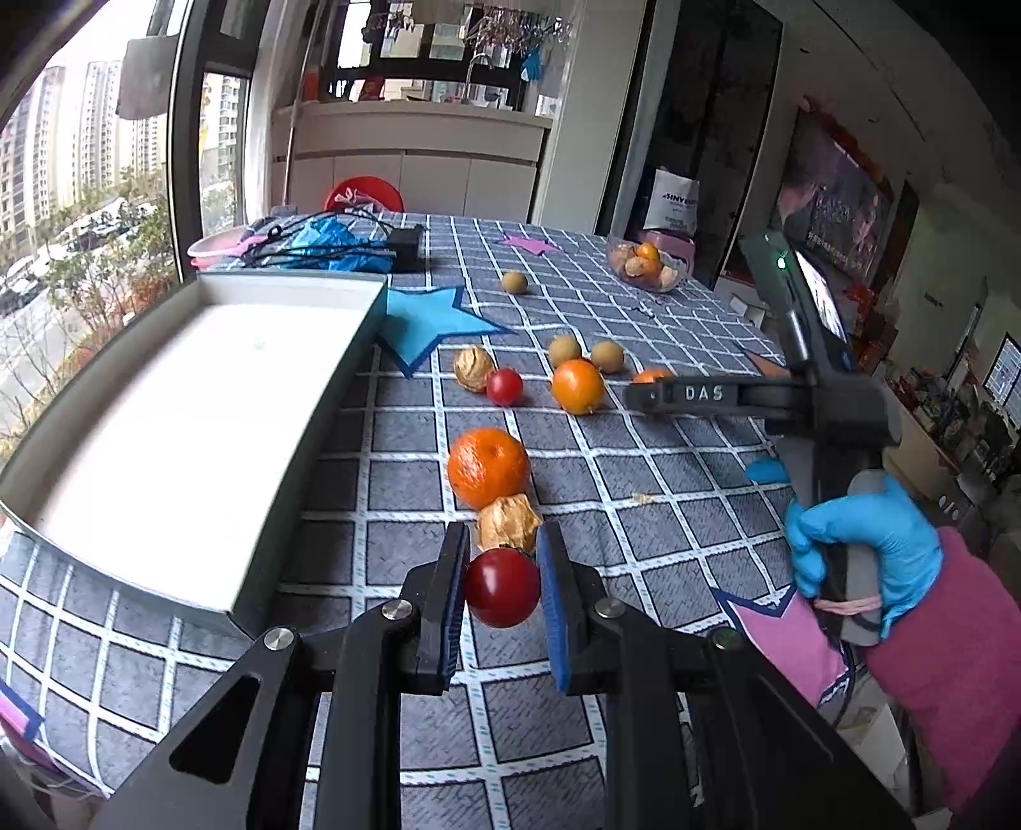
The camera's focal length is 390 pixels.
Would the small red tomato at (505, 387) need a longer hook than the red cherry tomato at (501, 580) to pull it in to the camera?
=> Yes
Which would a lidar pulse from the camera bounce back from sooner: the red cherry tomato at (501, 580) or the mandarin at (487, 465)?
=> The red cherry tomato
